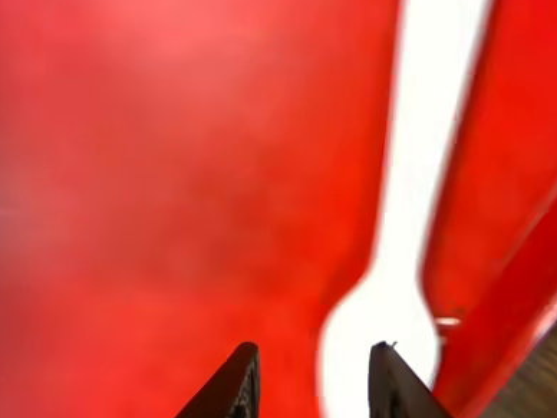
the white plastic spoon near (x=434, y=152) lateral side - Right
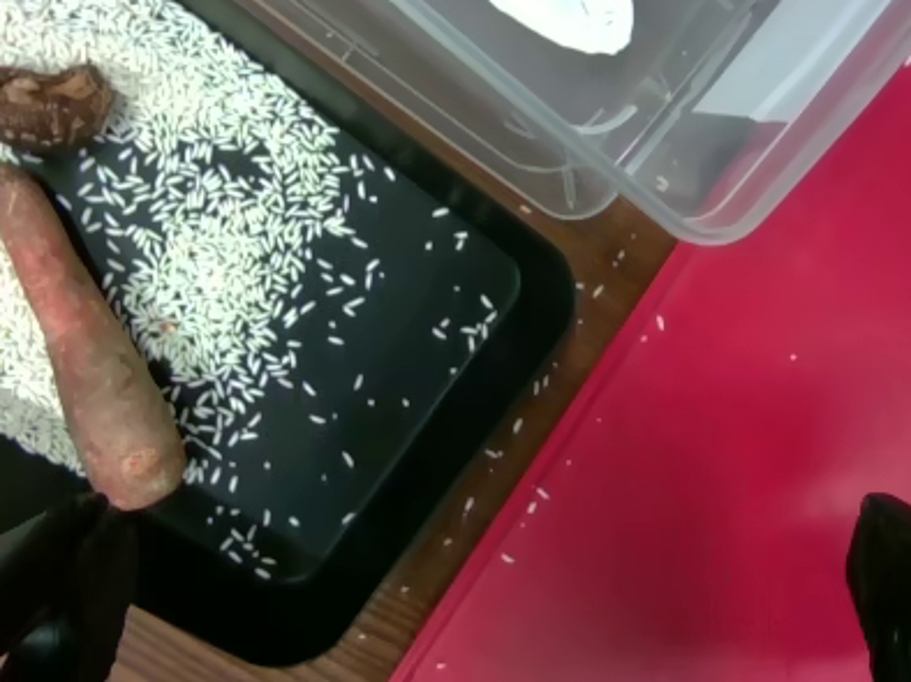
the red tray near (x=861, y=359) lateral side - Right
